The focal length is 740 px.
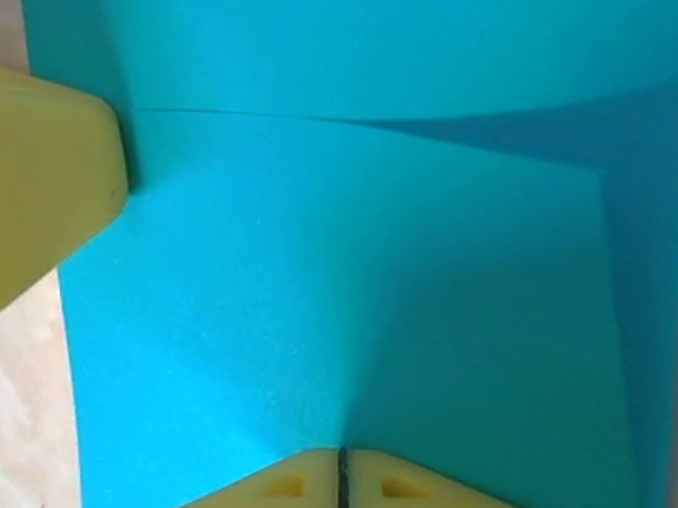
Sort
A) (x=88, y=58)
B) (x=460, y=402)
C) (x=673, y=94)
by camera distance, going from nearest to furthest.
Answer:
(x=673, y=94)
(x=460, y=402)
(x=88, y=58)

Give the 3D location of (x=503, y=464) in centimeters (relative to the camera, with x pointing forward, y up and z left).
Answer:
(8.0, -2.2, -1.8)

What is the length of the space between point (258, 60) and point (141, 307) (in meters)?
0.045

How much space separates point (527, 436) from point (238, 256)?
0.042 m

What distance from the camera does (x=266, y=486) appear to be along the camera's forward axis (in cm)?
8.1

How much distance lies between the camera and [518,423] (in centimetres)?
7.7

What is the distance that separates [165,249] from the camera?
0.103 meters

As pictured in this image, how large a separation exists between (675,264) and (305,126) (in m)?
0.041

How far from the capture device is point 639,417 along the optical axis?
0.070m

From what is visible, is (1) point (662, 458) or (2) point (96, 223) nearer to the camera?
(1) point (662, 458)

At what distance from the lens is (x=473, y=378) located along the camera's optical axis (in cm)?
7.9

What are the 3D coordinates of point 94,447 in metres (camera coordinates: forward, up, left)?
(0.128, -0.033, 0.042)

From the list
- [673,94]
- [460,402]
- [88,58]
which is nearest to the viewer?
[673,94]

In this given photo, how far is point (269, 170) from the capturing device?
0.088m

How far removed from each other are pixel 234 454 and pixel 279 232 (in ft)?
0.119

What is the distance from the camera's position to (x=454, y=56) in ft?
0.229

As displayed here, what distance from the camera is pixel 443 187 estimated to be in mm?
74

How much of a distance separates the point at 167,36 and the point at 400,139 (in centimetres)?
3.6

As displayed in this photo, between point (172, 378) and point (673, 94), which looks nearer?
point (673, 94)

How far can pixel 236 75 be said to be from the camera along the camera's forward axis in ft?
0.284

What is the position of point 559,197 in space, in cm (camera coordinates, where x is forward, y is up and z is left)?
(6.8, 0.5, -2.0)

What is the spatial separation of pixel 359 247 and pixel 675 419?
0.036 metres

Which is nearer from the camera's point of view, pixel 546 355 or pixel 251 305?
pixel 546 355
